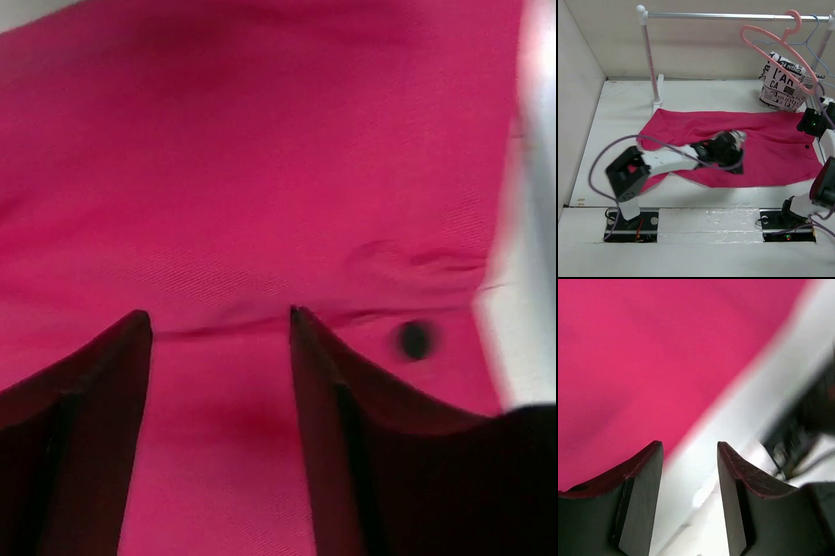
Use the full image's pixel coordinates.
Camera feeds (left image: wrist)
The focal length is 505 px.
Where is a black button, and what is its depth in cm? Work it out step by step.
Location: (414, 340)
Opposite edges: (413, 321), (417, 359)
Apparent size = sqrt((417 - 413)^2 + (359 - 321)^2) = 38 px
True size ≈ 1.9 cm
Depth = focal length * true size / apparent size = 505 * 1.9 / 38 = 25.2 cm
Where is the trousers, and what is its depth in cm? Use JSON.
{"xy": [210, 137], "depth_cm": 25.1}
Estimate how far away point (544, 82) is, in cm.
24.0
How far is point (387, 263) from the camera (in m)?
0.243
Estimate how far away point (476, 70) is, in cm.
22.6
